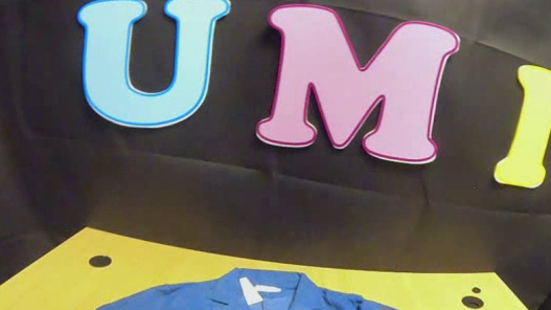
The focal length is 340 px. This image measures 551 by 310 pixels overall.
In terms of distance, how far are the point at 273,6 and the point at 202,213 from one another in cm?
50.5

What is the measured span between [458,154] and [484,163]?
73 mm

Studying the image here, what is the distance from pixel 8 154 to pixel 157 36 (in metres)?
0.537

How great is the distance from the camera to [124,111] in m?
0.642

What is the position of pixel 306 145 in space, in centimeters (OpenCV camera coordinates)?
(6.0, -2.2, 63.8)

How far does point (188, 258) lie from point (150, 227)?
12.2 centimetres

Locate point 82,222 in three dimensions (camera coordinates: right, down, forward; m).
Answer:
(-0.498, 0.187, 0.735)

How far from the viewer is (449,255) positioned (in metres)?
0.673

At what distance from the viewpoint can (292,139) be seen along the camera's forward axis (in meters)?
0.634

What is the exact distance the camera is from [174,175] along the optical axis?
2.265 feet

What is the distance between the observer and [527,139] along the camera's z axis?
22.37 inches

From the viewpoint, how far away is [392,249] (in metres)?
0.680

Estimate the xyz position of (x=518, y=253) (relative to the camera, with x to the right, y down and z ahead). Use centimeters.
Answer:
(62.7, 28.3, 66.0)

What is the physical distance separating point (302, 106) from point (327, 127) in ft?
0.214

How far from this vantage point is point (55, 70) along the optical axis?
627 millimetres

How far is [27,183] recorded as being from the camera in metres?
0.707

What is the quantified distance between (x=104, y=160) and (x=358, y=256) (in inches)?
24.57

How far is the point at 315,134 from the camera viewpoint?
0.631 m
